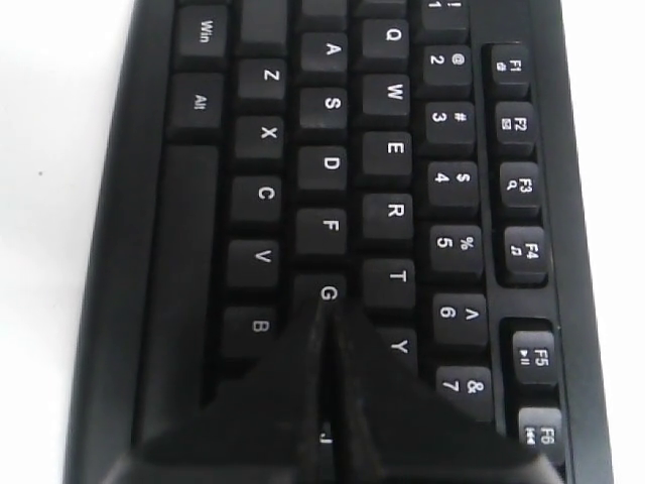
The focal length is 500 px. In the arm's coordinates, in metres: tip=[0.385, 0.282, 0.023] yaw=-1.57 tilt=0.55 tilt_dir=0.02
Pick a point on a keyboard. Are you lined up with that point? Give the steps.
Keyboard: pixel (373, 151)
Going straight down, the gripper lands at: (326, 357)
Offset right in the picture ≈ 0.013 m
Offset up in the picture ≈ 0.059 m
Picture right, in the arm's axes = (cos(yaw), sin(yaw)) = (cos(-1.57), sin(-1.57)) = (0.001, -1.000)
Picture up, in the arm's axes = (-sin(yaw), cos(yaw)) = (1.000, 0.001)
Move = offset right × picture right + offset up × picture up = 0.013 × (0.001, -1.000) + 0.059 × (1.000, 0.001) = (0.059, -0.013) m
Goal = tip + move = (0.385, 0.282) + (0.059, -0.013) = (0.444, 0.269) m
Length of the move = √(0.059² + (-0.013)²) = 0.060 m
Lined up (within 0.02 m)? 0.060 ≥ 0.02, so no
